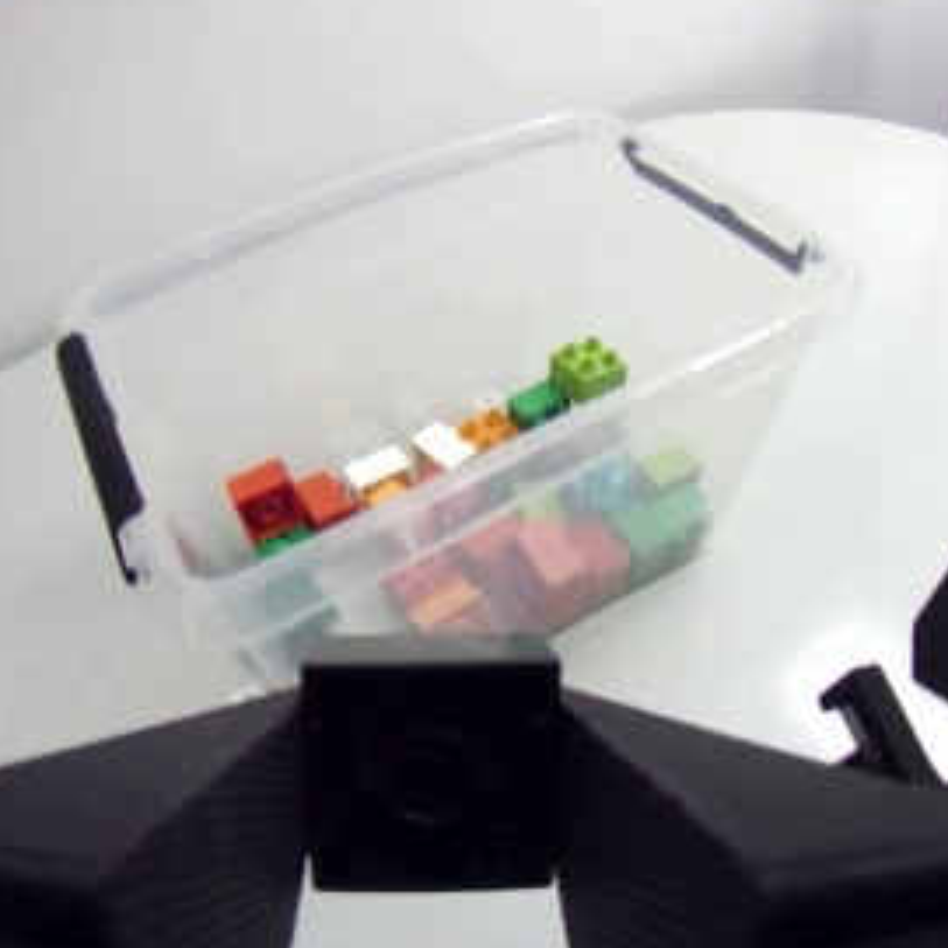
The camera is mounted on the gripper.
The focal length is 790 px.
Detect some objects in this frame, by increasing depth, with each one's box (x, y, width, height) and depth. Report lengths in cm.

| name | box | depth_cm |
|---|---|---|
| green toy brick | [259, 574, 80, 91] | 21.0 |
| orange toy brick | [409, 577, 81, 56] | 29.4 |
| green toy brick | [640, 444, 60, 53] | 30.3 |
| orange toy brick | [507, 521, 84, 109] | 31.6 |
| red toy brick | [567, 518, 63, 91] | 32.9 |
| green toy brick | [605, 486, 105, 102] | 35.0 |
| orange toy brick | [227, 458, 77, 88] | 38.6 |
| orange toy brick | [297, 472, 63, 60] | 40.4 |
| green toy brick | [549, 336, 77, 66] | 41.6 |
| green toy brick | [507, 381, 63, 49] | 43.3 |
| clear plastic storage box | [63, 115, 794, 567] | 44.8 |

